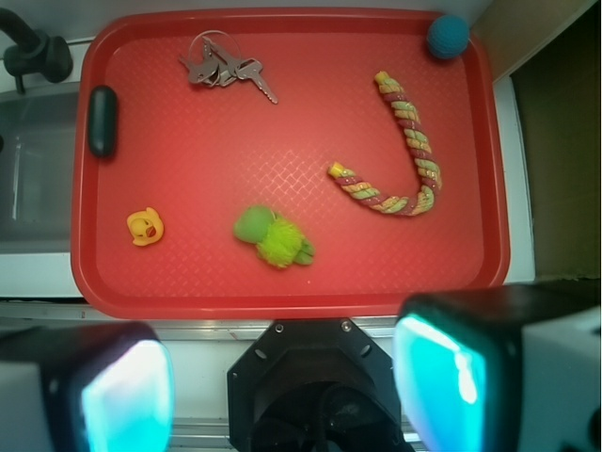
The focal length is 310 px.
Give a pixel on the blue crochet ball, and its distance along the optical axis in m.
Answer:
[448,37], 0.275 m

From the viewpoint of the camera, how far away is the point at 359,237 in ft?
0.94

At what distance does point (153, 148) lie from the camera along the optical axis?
11.39 inches

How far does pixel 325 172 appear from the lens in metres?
0.29

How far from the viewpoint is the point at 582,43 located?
212mm

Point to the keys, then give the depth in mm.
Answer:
(223,67), 292 mm

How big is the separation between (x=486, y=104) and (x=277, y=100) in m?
0.20

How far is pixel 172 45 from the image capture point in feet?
0.97

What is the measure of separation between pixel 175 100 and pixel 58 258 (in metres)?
0.19

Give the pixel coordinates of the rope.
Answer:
(418,146)

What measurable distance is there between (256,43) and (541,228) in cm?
33.4

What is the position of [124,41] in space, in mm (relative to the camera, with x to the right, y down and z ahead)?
(-161, -188, 293)

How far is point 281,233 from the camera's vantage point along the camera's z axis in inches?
10.40

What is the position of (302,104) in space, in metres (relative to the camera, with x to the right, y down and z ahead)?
(0.016, -0.122, 0.297)

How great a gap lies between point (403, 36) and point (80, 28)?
32.8 cm

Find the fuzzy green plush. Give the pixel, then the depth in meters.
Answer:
[272, 235], 0.265 meters

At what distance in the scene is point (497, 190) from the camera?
0.28 m

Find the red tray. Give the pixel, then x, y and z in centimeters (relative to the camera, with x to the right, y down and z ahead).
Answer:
(281, 282), at (-0.4, 4.8, 28.2)

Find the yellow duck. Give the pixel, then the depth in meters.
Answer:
(148, 228), 0.277 meters

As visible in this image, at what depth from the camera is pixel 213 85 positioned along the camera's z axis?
0.958ft
